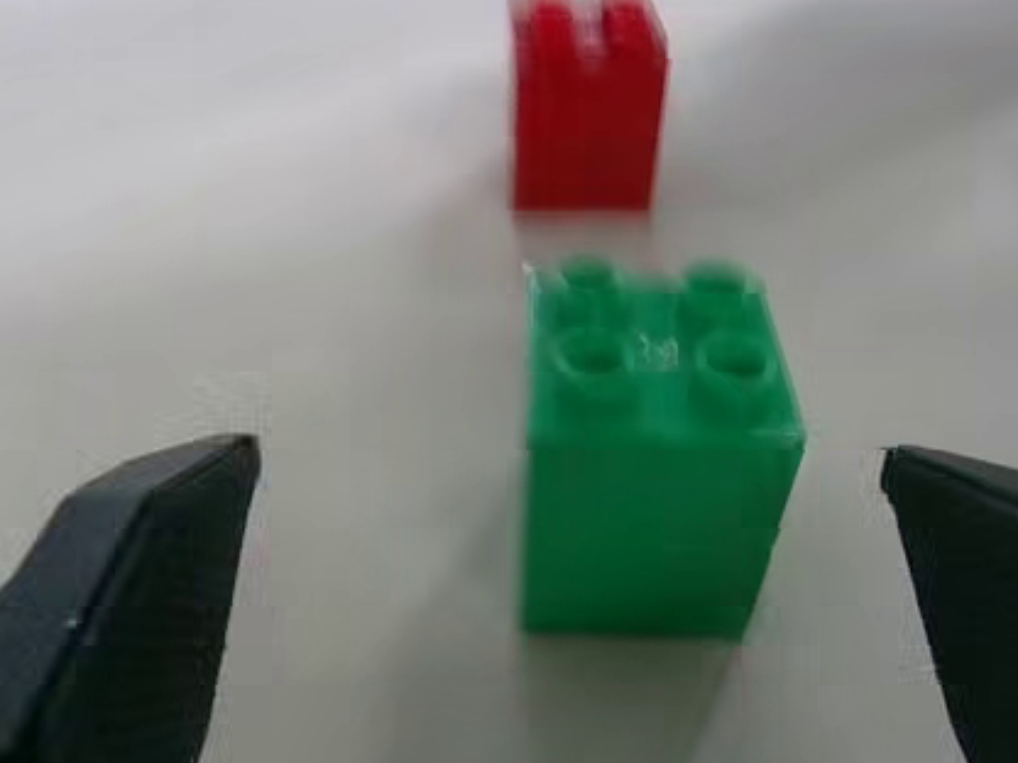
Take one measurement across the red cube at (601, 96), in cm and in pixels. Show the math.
Physical span ≈ 3.1 cm
Edge pixels: (515, 96), (664, 96)
Apparent span = 664 − 515 = 149 px
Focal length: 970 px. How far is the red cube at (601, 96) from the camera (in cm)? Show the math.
Depth = focal length × physical span ÷ apparent span = 970 × 3.1 ÷ 149 = 20.2 cm
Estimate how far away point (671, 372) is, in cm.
11.6
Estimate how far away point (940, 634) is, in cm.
9.0
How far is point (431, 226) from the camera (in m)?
0.210
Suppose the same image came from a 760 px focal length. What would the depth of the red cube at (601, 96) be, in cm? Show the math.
Depth = focal length × physical span ÷ apparent span = 760 × 3.1 ÷ 149 = 15.8 cm
